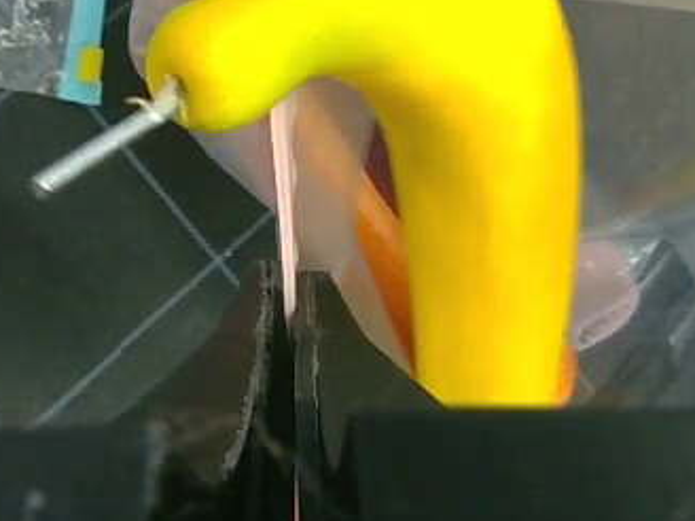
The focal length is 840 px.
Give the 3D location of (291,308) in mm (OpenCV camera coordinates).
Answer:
(-8, 7, 119)

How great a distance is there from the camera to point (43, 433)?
34mm

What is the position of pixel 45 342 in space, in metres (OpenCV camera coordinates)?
(-0.120, 0.032, 0.329)

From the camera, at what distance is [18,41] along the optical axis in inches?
12.62

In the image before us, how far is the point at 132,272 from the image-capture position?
0.342 m

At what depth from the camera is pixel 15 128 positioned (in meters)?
0.324

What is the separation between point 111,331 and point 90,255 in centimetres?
3.2

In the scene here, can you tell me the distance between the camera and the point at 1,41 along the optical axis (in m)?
0.318

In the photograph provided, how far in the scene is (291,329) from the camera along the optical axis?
11.2 cm

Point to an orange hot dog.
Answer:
(380,272)

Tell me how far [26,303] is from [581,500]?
1.057 feet

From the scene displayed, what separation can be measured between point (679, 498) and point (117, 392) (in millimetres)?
327

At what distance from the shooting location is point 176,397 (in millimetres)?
86

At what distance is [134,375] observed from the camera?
13.49 inches
